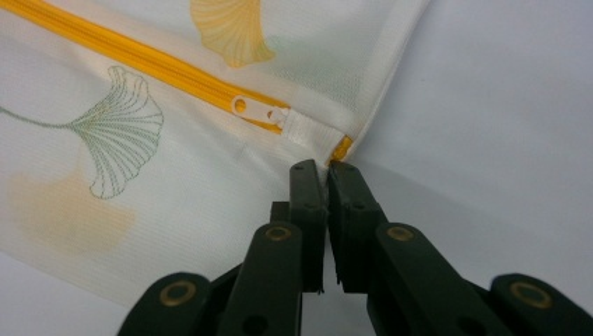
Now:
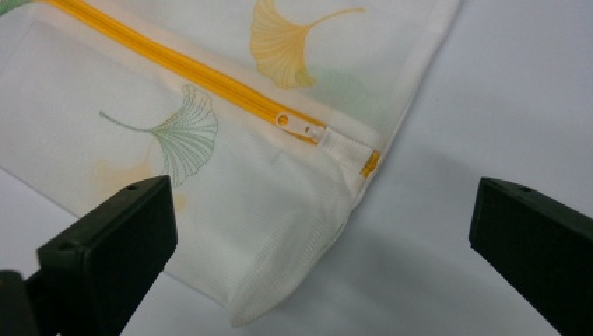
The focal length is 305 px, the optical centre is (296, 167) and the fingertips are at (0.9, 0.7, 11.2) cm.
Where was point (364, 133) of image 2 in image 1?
[335, 114]
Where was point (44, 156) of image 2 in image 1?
out of view
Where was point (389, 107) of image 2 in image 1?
[365, 80]
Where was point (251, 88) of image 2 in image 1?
[196, 67]
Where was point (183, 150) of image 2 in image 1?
[117, 147]
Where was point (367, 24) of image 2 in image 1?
out of view
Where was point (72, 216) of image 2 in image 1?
out of view
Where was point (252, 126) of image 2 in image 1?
[202, 115]
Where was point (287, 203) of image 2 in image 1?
[260, 204]
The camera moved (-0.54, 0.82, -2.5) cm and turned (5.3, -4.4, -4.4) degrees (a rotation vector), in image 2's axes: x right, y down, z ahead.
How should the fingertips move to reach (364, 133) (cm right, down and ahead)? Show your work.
Same point in image 1: (335, 114)
Lens distortion: small
Corrected for the turn = (335, 114) rotated by (-5.3, 4.4, 4.4) degrees = (361, 146)
Shift in y = 146 − 133 = 13 px
Pixels from centre = 146 − 167 = -21 px
Depth = (focal length × move down − pixels from centre × move ahead) / shift = (305 × 0.82 − (-21) × (-2.5)) / 13 = (250.1 − 52.5) / 13 = 197.6 / 13 = 15.2 cm
Right of the camera = (x − centre x) × depth / focal length = (364 − 296) × 15.2 / 305 = 3.4 cm
Down from the camera = (y − centre y) × depth / focal length = (133 − 167) × 15.2 / 305 = -1.7 cm
Offset = (right, down, depth) − fingertips = (3.4, -1.7, 15.2) − (0.9, 0.7, 11.2) = (2.5, -2.4, 4.0) cm
Would closing now pinch that exact spot? no
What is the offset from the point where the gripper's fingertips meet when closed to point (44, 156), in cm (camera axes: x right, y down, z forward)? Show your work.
Same point in image 1: out of view, so can't triangulate
Estimated depth ≈ 16.7 cm
Right of the camera ≈ -14.0 cm
Down from the camera ≈ -0.6 cm
Offset = (right, down, depth) − fingertips = (-14.0, -0.6, 16.7) − (0.9, 0.7, 11.2) = (-14.9, -1.3, 5.5) cm
Would closing now pinch that exact spot? no
